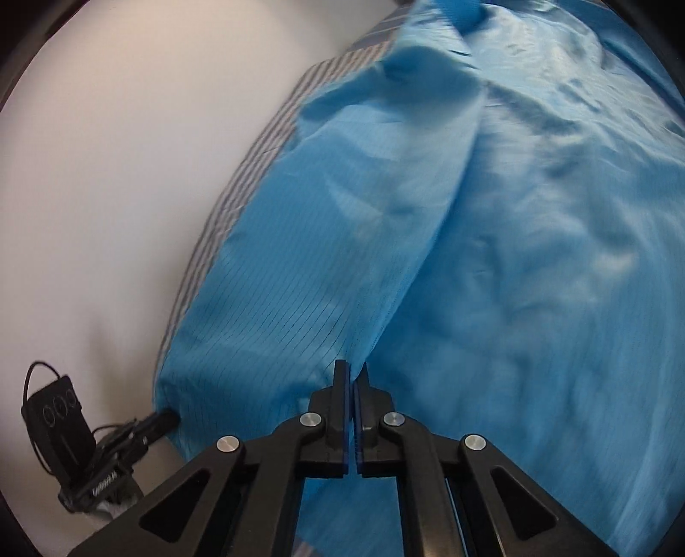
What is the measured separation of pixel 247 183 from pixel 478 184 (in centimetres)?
28.3

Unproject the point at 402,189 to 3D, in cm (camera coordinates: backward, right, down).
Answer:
(-16.2, 3.8, -6.8)

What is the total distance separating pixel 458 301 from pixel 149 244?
1.280 feet

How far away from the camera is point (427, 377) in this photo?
0.403ft

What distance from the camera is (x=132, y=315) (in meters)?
0.297

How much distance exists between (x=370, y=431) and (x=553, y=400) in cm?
9.7

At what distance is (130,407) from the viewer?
296mm

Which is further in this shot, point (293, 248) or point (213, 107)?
point (213, 107)

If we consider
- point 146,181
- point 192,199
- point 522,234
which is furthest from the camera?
point 192,199

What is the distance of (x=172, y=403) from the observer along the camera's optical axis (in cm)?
13.7

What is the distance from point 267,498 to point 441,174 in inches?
7.28

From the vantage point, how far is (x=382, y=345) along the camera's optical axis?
0.138 m

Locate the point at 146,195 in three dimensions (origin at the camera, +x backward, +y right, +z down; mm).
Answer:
(-279, -282, -137)

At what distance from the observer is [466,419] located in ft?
0.365

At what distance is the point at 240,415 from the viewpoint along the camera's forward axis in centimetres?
12.7

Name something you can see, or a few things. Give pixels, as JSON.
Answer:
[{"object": "blue garment", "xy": [535, 257]}]

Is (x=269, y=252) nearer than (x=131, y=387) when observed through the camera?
Yes

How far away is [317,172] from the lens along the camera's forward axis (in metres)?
0.180
